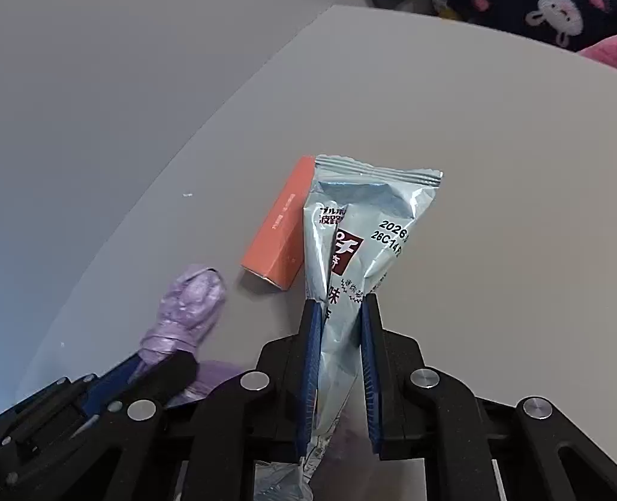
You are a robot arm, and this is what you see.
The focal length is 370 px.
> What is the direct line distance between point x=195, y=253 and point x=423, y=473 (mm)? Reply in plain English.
The direct distance between point x=195, y=253 and point x=423, y=473 works out to 181mm.
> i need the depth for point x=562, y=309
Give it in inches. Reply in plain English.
The depth of point x=562, y=309 is 4.4in.
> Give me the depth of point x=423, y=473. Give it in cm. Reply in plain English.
From the lens, point x=423, y=473 is about 11.4cm away.
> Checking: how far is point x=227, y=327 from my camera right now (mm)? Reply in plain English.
The range from the camera to point x=227, y=327 is 191mm.
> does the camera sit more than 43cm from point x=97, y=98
No.
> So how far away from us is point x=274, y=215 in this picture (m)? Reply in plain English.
Point x=274, y=215 lies at roughly 0.177m from the camera.
